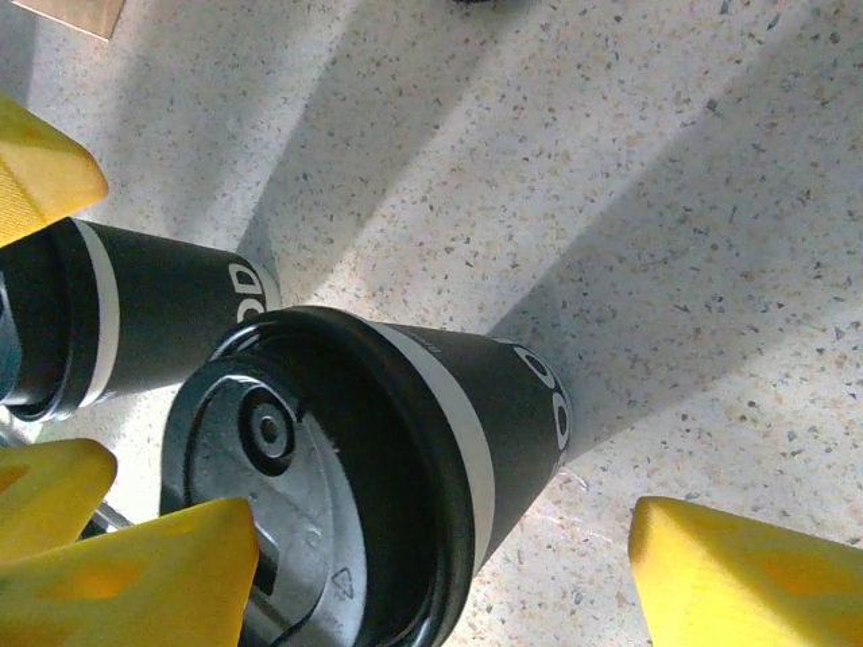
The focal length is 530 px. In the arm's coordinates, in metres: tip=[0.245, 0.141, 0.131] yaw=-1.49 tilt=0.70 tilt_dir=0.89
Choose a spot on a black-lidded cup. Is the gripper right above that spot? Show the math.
Black-lidded cup: pixel (115, 310)
Spot straight below the gripper: (466, 509)
Gap right in the picture ≈ -0.162 m
Gap up in the picture ≈ 0.044 m
Picture right, in the arm's axes = (cos(yaw), sin(yaw)) = (cos(-1.49), sin(-1.49)) = (0.081, -0.997)
Picture up, in the arm's axes = (-sin(yaw), cos(yaw)) = (0.997, 0.081)
Move = gap right × picture right + gap up × picture up = -0.162 × (0.081, -0.997) + 0.044 × (0.997, 0.081) = (0.031, 0.165) m
Goal = tip + move = (0.245, 0.141) + (0.031, 0.165) = (0.276, 0.306) m
Length of the move = √(0.031² + 0.165²) = 0.168 m
Lined up (within 0.02 m)? 0.168 ≥ 0.02, so no
